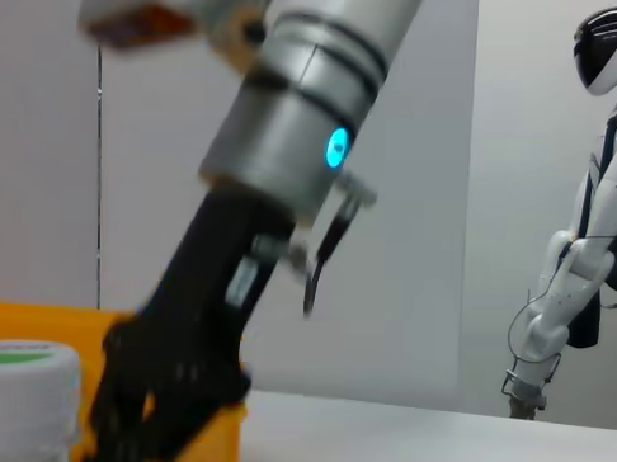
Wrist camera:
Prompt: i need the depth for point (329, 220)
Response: about 0.8 m

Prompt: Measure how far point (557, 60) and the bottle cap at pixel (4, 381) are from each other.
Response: about 2.5 m

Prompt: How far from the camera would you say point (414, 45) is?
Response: about 0.8 m

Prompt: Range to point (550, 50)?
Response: about 2.4 m

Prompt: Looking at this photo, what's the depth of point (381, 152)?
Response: about 0.8 m

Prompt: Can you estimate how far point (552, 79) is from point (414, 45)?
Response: about 1.8 m

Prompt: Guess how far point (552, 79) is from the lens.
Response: about 2.4 m

